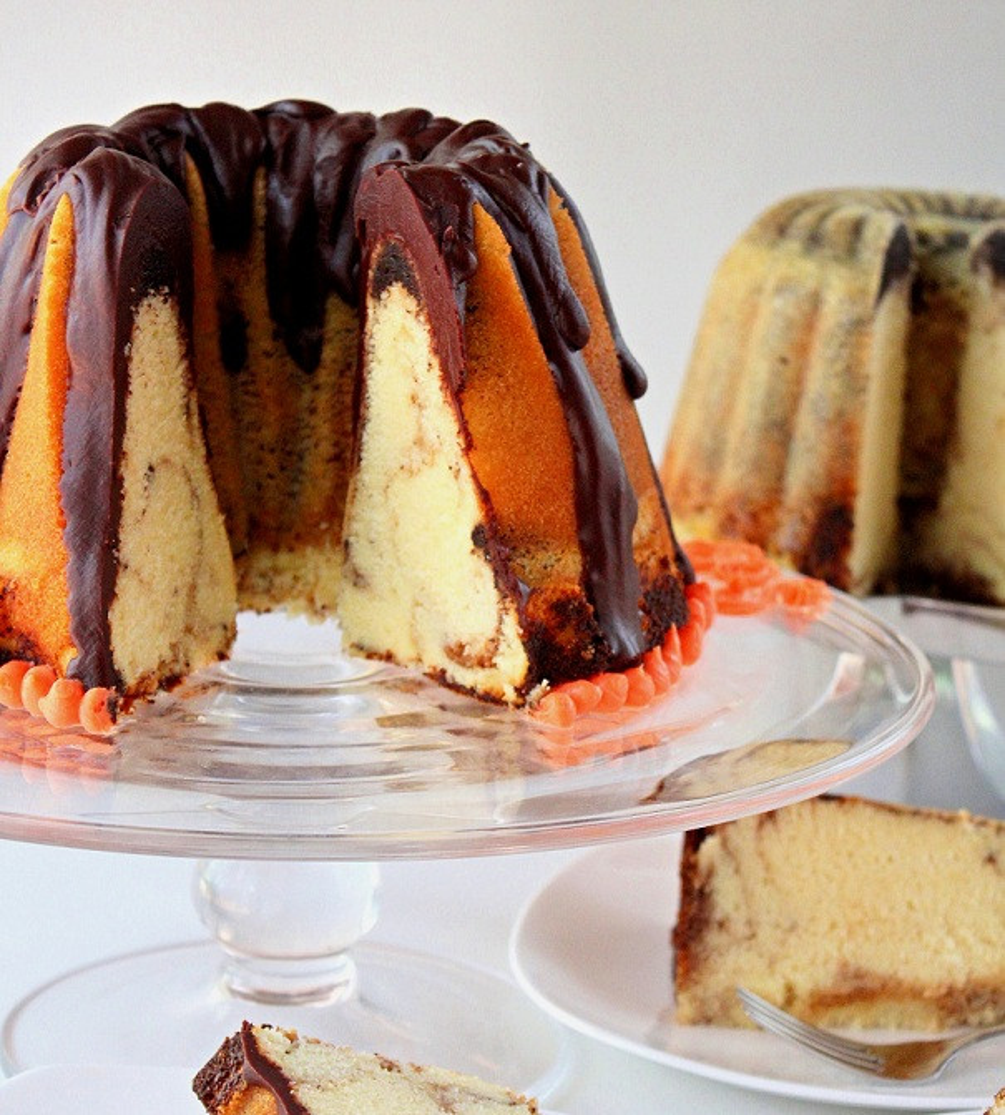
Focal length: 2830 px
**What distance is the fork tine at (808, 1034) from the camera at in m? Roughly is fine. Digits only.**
0.78

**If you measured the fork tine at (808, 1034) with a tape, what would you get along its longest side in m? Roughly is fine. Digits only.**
0.04

